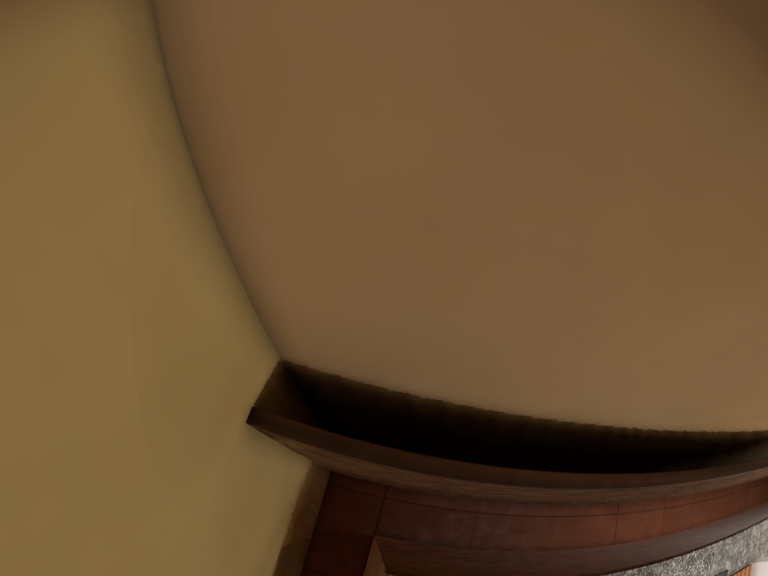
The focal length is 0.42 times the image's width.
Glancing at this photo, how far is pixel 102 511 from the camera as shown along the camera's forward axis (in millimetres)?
121

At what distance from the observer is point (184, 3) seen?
0.302 ft

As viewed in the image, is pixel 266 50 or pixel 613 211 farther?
pixel 613 211

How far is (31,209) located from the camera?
0.247ft

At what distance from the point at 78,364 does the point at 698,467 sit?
6.091 feet

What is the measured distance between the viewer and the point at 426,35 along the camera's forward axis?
0.100 meters

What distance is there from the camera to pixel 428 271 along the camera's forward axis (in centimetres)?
21.7

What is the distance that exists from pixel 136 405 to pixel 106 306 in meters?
0.078

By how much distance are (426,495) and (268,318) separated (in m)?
1.533

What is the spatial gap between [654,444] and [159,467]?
0.865 m

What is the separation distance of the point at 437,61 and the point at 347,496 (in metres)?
1.736

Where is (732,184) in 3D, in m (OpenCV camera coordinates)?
(0.185, -0.055, 0.093)

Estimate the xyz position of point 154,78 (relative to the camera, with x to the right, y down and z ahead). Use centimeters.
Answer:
(-12.6, -11.5, 12.0)

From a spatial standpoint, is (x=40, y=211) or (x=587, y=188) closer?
(x=40, y=211)

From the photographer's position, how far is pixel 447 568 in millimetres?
796

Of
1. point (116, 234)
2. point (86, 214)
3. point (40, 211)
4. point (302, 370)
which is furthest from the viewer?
point (302, 370)

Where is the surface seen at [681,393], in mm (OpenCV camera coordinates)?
(385, 137, 278)

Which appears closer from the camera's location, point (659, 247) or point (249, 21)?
point (249, 21)

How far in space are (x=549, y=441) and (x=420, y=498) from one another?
3.869ft

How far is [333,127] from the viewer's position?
5.72 inches

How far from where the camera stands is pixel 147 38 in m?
0.101

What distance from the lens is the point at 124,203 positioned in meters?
0.133

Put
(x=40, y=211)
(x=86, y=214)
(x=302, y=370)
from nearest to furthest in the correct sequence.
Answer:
1. (x=40, y=211)
2. (x=86, y=214)
3. (x=302, y=370)
